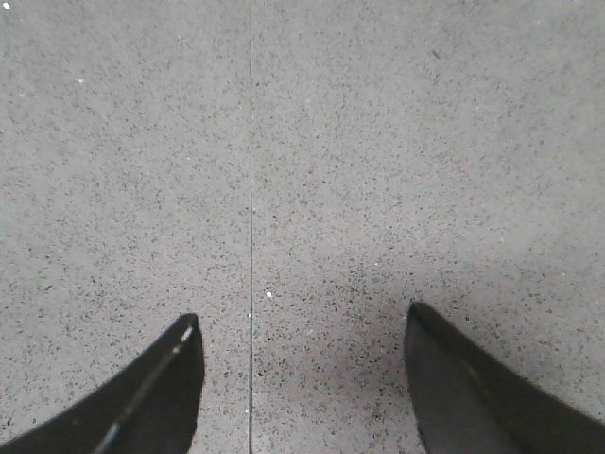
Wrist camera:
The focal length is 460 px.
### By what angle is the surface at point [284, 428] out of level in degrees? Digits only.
0

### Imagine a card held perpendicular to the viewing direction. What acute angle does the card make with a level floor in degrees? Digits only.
21

